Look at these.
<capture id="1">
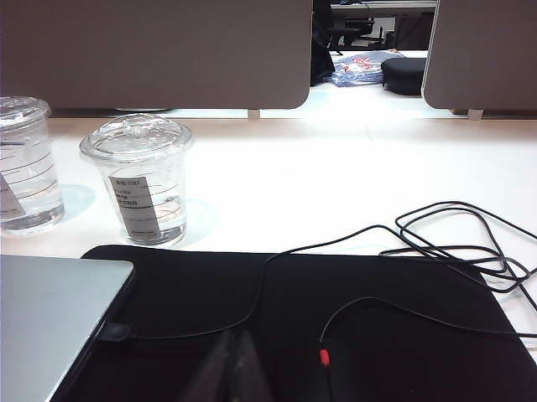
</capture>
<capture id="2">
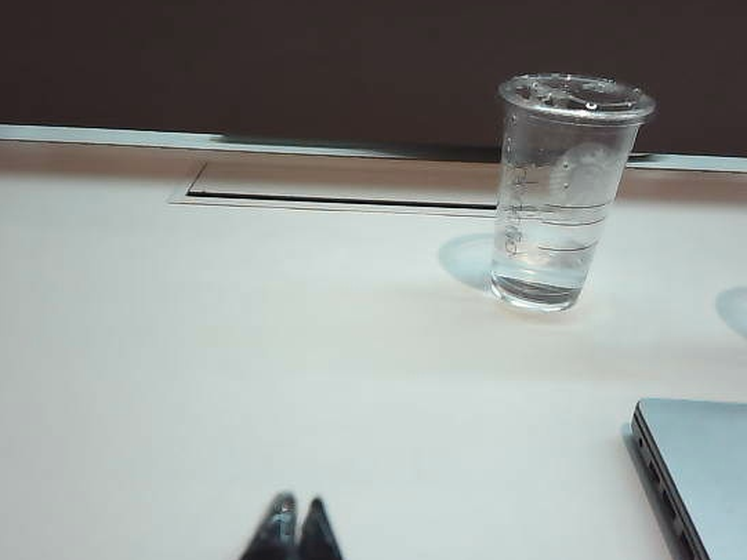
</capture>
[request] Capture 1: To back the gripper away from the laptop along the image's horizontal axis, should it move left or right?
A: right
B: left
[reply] A
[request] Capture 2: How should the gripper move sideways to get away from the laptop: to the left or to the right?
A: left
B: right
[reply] A
